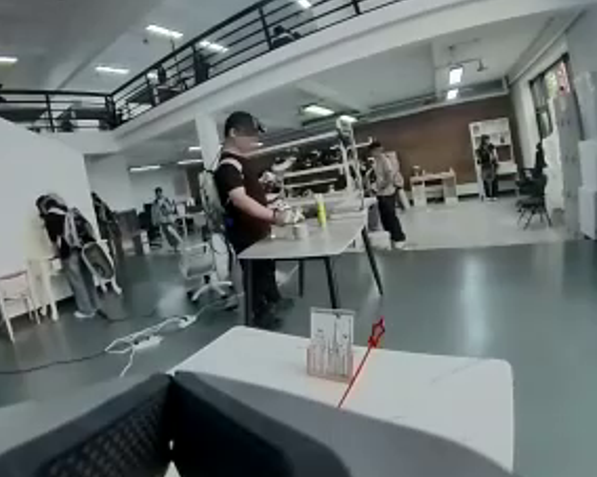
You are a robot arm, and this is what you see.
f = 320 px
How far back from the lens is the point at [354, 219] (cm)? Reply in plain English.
In camera coordinates, the point at [354, 219] has a depth of 247 cm.
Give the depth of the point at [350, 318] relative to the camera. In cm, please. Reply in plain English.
The estimated depth of the point at [350, 318] from the camera is 67 cm.
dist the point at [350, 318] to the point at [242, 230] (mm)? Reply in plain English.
The point at [350, 318] and the point at [242, 230] sit about 1822 mm from each other.
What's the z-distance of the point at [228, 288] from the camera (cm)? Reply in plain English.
Relative to the camera, the point at [228, 288] sits at a depth of 347 cm.
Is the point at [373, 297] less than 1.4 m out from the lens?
no
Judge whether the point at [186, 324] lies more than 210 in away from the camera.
no
